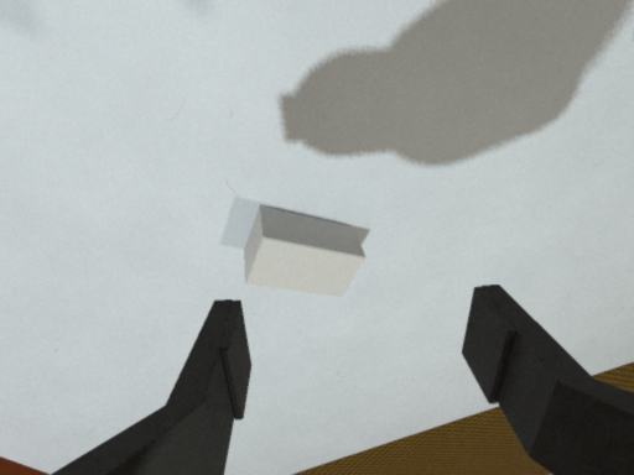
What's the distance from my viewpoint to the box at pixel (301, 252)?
From where the picture was taken, the box at pixel (301, 252) is about 20.4 cm away.
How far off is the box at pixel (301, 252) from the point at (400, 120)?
The box at pixel (301, 252) lies at a distance from the point at (400, 120) of about 9.3 cm.
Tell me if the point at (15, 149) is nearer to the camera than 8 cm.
no
